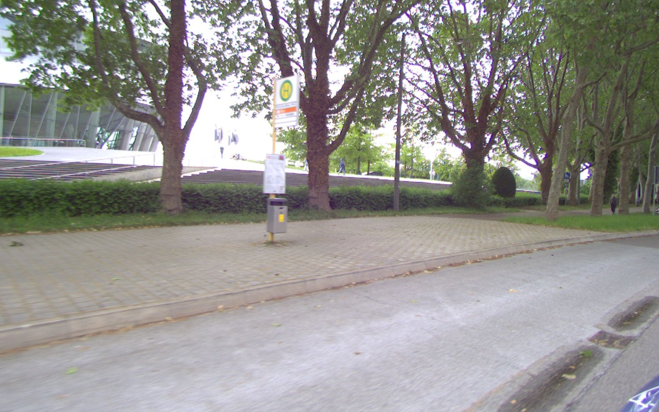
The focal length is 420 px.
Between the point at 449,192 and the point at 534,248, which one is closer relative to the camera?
the point at 534,248

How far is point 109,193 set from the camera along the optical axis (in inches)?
498

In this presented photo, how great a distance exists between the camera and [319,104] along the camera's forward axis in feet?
58.0

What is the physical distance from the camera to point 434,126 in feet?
108

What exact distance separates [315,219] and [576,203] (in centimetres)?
3689

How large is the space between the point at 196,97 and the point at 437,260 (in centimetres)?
1063

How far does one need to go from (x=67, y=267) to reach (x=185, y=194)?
8.99 m

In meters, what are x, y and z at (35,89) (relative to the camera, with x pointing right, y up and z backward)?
(-11.44, 4.36, -15.63)

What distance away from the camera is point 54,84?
56.4 feet

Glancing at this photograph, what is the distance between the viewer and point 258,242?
8963mm

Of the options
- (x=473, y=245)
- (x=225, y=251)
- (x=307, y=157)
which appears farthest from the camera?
(x=307, y=157)

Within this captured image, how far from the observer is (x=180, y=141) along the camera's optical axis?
43.8ft

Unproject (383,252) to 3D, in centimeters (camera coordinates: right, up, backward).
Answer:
(107, -87, -842)

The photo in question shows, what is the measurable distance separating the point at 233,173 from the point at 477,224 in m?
18.7

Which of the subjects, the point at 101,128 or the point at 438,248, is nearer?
the point at 438,248

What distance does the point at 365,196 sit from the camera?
2110cm

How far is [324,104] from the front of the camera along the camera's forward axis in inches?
692

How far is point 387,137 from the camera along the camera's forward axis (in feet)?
170

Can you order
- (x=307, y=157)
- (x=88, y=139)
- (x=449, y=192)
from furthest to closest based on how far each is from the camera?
(x=88, y=139) → (x=449, y=192) → (x=307, y=157)

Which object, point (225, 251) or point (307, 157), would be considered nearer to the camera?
point (225, 251)

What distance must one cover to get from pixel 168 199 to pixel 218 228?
299 centimetres

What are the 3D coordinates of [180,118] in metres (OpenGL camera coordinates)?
(-4.87, 2.73, -13.37)

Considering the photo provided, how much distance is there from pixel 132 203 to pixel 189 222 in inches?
91.2
